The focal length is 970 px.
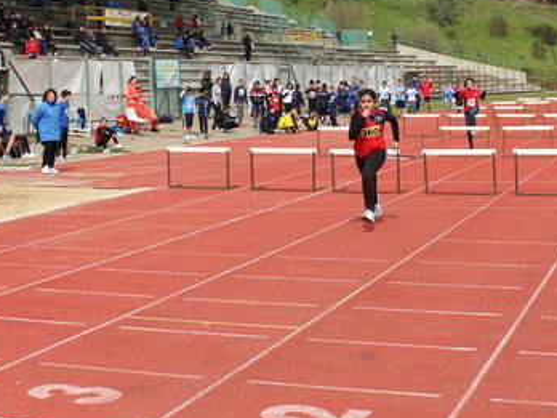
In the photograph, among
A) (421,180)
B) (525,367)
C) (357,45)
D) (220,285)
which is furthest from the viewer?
(357,45)

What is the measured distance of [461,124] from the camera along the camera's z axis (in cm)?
3057

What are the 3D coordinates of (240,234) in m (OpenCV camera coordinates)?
(-0.49, 0.32, 12.50)

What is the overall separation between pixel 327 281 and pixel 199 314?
1.71 meters

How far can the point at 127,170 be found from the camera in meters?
21.6

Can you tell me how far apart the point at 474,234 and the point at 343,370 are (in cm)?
579

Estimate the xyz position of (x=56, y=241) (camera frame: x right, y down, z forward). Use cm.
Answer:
(-280, 40, 1224)

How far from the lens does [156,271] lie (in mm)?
10275

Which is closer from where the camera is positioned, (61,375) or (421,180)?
(61,375)

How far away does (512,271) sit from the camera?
995cm

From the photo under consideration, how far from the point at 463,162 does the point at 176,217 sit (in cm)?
975

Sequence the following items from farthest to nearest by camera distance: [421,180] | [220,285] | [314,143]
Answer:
1. [314,143]
2. [421,180]
3. [220,285]

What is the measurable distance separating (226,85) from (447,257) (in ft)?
78.8

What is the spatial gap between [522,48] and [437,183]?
63.4 meters

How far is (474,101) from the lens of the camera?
2410 cm

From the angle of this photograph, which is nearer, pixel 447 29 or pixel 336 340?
pixel 336 340

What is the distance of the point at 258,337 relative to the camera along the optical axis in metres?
7.68

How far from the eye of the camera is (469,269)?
10.1m

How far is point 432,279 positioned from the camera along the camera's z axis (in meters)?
9.61

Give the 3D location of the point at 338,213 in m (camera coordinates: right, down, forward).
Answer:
(0.87, 0.06, 14.16)

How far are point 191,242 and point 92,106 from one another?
64.2 ft

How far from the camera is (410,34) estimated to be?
243 ft
